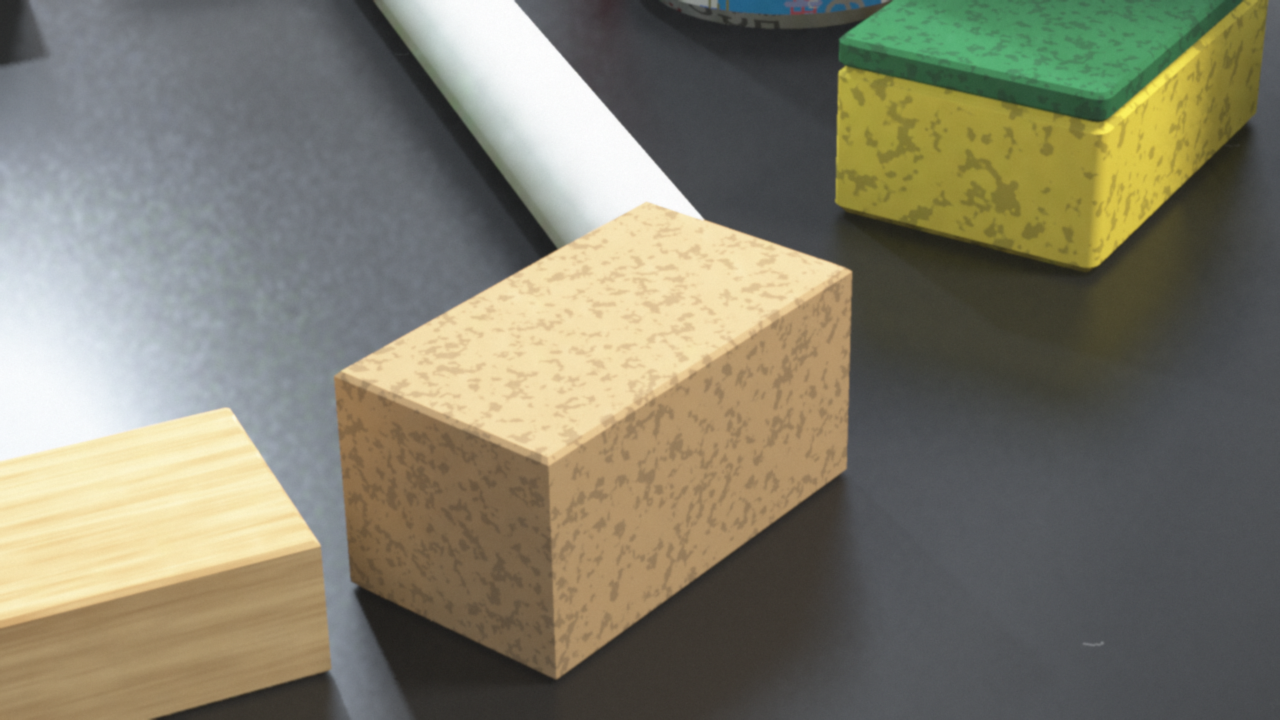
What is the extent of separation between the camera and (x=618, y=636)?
409mm

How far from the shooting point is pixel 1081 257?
0.51 m

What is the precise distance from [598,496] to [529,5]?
0.878ft

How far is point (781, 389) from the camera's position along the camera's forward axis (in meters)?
0.42

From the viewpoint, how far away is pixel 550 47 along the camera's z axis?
554 millimetres

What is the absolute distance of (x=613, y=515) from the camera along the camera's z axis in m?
0.40

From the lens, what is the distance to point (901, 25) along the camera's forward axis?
20.61 inches

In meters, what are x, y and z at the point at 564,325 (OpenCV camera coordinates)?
(-0.012, -0.005, 0.415)

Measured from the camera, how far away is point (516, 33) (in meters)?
0.56

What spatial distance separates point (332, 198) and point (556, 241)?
0.207 feet

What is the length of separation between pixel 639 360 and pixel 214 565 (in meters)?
0.07

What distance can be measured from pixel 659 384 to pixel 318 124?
20.2 cm

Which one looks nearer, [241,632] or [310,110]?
[241,632]

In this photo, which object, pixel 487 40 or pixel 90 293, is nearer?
pixel 90 293

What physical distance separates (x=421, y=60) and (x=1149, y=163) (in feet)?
0.53

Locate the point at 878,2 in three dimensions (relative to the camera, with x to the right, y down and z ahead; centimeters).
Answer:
(5.5, -8.3, 61.9)

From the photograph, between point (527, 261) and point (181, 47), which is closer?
point (527, 261)

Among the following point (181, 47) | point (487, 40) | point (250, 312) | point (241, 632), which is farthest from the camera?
point (181, 47)

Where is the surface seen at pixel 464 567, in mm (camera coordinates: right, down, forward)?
(-26, 31, 402)

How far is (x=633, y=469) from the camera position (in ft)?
1.30

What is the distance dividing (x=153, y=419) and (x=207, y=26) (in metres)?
0.18

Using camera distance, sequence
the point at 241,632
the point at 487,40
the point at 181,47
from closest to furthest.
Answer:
1. the point at 241,632
2. the point at 487,40
3. the point at 181,47

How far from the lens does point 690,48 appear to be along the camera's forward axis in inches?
24.14
